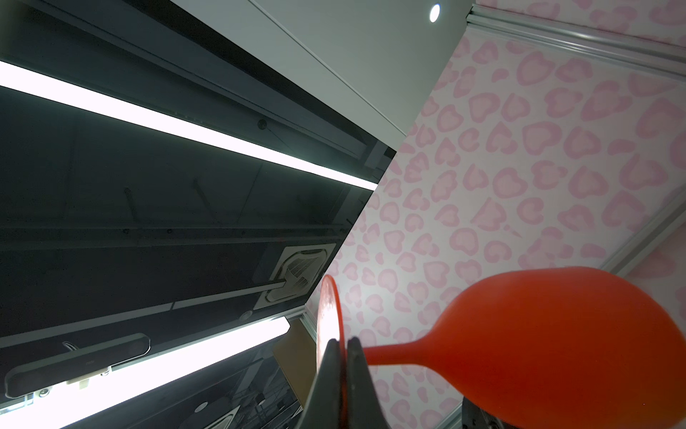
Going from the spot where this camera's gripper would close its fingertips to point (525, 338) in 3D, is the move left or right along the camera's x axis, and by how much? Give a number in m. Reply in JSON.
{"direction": "right", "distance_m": 0.083}

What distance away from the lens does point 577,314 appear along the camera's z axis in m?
0.104

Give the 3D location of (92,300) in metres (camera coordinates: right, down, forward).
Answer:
(-2.231, 0.707, 2.152)

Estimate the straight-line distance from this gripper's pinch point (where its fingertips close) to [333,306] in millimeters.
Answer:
22

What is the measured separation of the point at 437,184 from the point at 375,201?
0.668ft

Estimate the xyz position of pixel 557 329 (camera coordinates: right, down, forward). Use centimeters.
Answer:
(9.3, 4.6, 10.3)

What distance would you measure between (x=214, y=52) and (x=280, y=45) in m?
0.562

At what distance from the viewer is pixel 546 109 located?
21.84 inches

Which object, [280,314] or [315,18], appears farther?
[315,18]

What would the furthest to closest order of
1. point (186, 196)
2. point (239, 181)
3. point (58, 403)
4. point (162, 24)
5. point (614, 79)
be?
1. point (239, 181)
2. point (186, 196)
3. point (162, 24)
4. point (614, 79)
5. point (58, 403)

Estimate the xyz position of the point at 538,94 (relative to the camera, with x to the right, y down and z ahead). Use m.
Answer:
(0.465, -0.268, 0.563)

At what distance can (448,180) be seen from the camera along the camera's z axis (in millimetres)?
677

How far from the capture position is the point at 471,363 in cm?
11.2

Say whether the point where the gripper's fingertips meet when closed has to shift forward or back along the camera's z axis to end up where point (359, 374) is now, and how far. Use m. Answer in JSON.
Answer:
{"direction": "back", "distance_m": 0.021}

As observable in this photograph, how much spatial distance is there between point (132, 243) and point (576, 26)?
8.824 ft

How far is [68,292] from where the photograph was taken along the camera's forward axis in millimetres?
2002

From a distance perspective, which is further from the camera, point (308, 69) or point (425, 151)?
point (308, 69)

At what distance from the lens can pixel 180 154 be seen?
83.61 inches

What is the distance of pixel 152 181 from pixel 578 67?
2.685 m

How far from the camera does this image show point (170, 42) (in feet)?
4.797

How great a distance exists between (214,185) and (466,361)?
9.096 ft

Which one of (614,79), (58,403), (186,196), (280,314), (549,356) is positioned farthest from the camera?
(186,196)

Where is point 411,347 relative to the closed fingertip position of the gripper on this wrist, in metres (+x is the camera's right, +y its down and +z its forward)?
(0.037, 0.012, 0.027)

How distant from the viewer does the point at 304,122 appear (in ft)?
7.879

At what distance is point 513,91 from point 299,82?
1.392 metres

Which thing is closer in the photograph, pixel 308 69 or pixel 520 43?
pixel 520 43

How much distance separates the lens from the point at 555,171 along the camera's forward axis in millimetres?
542
